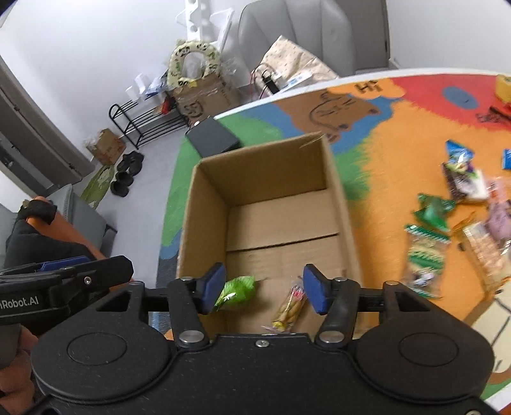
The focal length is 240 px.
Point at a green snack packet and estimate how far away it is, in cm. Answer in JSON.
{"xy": [236, 292], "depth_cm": 24.9}
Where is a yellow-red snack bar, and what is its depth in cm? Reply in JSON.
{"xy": [289, 308], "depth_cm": 24.4}
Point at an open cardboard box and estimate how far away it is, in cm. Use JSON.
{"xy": [208, 211], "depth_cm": 28.5}
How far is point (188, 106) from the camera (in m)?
1.649
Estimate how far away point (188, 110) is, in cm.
168.3
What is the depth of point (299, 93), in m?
0.483
